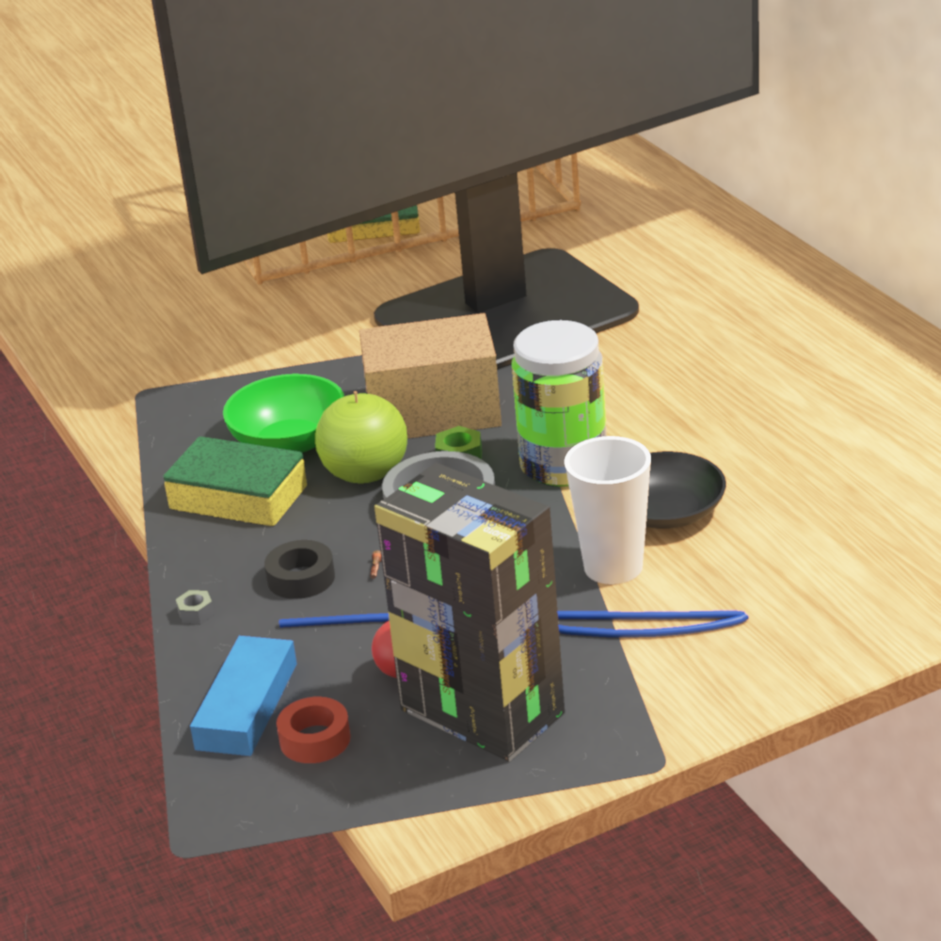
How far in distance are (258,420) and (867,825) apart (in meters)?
0.928

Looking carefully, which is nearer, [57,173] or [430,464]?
[430,464]

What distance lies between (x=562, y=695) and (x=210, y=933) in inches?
46.17

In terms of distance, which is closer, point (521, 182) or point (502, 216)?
point (502, 216)

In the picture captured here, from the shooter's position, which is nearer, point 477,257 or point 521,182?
point 477,257

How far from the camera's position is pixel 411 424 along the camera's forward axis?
1841 millimetres

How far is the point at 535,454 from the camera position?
5.741 ft

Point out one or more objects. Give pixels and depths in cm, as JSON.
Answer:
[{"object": "bowl", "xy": [280, 411], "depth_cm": 188.8}, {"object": "box", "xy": [472, 609], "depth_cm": 141.9}]

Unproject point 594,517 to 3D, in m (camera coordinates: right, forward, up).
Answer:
(0.095, 1.605, -0.036)

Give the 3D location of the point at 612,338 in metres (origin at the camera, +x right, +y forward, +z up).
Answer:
(0.133, 1.969, 0.125)

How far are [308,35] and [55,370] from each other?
17.44 inches

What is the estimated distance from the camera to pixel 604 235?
2.147m

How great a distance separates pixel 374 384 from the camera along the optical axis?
5.953ft

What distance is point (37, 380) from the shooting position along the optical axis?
1991mm

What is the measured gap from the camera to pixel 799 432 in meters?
1.806

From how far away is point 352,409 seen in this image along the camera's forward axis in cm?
176.0

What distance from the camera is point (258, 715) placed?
1515 mm

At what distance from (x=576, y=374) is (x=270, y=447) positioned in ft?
0.908
